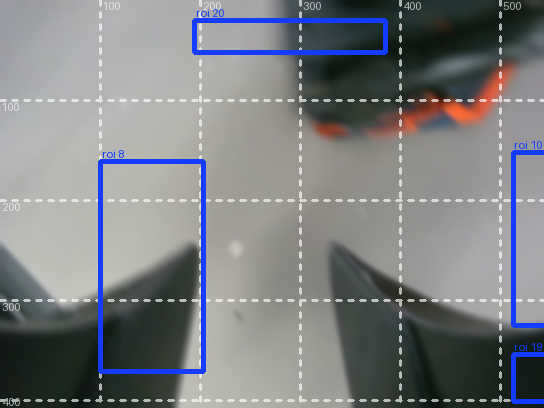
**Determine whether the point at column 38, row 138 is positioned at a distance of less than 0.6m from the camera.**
yep

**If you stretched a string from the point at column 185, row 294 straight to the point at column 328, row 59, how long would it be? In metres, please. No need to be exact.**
0.11

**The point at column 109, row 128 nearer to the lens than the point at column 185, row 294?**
nope

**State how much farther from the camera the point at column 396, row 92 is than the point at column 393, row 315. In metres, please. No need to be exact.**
0.08

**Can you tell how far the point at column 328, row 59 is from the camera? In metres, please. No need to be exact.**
0.14

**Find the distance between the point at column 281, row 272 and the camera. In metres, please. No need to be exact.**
0.23

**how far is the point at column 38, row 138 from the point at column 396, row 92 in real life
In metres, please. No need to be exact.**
0.26

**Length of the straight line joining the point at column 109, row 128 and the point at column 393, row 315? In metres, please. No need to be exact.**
0.25

